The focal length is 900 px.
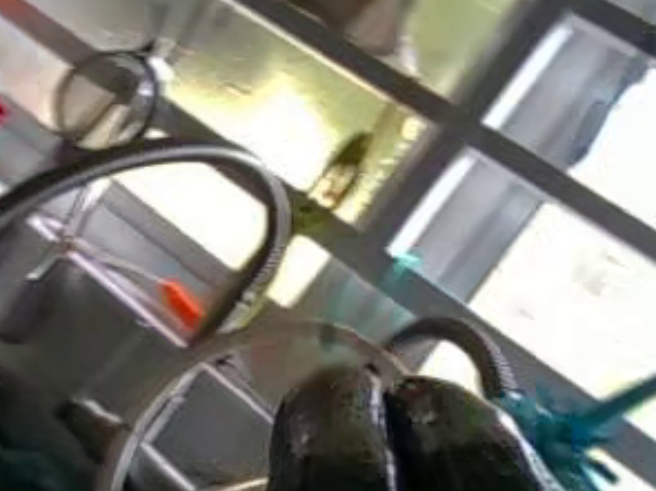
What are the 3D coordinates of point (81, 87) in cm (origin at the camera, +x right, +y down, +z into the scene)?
(-18.1, -11.5, 65.9)

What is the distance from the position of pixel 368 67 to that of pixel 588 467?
0.349 m

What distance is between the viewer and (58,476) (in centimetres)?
54.7

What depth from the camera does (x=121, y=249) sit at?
0.647m

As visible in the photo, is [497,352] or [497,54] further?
[497,54]

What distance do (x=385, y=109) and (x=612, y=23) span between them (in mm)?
155

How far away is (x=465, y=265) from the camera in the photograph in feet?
1.894

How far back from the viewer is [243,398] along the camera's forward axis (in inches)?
22.54

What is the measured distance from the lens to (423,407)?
83mm

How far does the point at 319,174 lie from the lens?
611mm

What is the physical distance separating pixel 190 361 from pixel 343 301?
112 mm

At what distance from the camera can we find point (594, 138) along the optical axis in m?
0.592

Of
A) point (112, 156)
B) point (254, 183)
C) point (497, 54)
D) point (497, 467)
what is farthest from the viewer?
point (497, 54)

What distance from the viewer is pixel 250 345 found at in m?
0.539

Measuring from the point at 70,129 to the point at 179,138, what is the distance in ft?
0.709

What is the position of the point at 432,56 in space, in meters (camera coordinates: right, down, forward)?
(0.070, -0.127, 0.625)

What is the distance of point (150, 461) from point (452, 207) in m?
0.250

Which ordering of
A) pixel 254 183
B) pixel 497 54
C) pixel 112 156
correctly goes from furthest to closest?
pixel 497 54, pixel 254 183, pixel 112 156

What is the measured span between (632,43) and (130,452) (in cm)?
40.9

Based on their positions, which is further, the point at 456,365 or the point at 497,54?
the point at 497,54

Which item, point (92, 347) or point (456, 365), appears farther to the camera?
point (92, 347)

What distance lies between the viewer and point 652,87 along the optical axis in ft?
1.943

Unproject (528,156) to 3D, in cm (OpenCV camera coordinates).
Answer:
(12.7, -5.6, 58.4)
